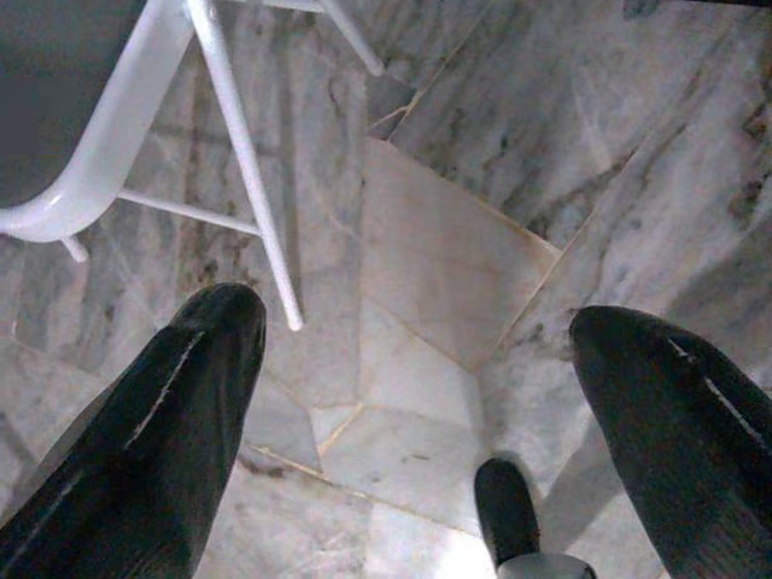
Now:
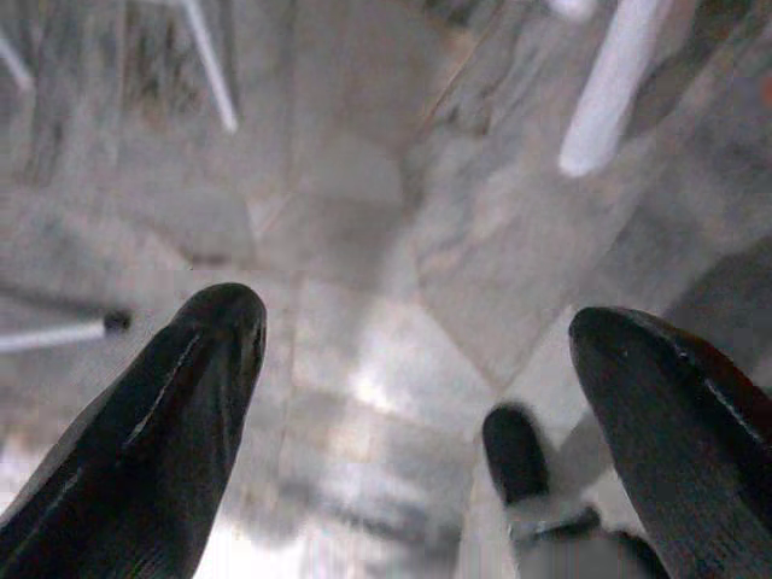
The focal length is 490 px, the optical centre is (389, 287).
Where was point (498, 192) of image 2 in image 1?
[588, 424]
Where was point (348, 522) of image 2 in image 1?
out of view
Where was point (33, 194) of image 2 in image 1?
[78, 376]
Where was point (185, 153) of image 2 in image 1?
hidden
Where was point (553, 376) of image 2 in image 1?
out of view
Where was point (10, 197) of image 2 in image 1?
[54, 376]
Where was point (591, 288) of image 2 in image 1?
hidden
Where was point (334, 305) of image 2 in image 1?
[407, 537]
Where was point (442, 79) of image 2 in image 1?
[523, 291]
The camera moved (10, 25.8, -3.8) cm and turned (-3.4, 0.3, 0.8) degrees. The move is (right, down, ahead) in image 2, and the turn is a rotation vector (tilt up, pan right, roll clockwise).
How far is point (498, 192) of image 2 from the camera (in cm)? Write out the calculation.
Same point in image 1: (588, 424)
Lens distortion: small
With the camera's turn undone = (588, 424) rotated by (3.4, -0.3, -0.8) degrees = (584, 390)
Parallax in y = 390 − 192 = 198 px
Pixels from centre = 390 − 287 = 103 px
Depth = (focal length × move down − pixels from centre × move ahead) ÷ parallax = (490 × 25.8 − 103 × (-3.8)) ÷ 198 = (12642 − (-391.4)) ÷ 198 = 13033.4 ÷ 198 = 65.8 cm
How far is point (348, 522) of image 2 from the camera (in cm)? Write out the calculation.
Same point in image 1: out of view, so can't triangulate
Estimated depth ≈ 64.5 cm
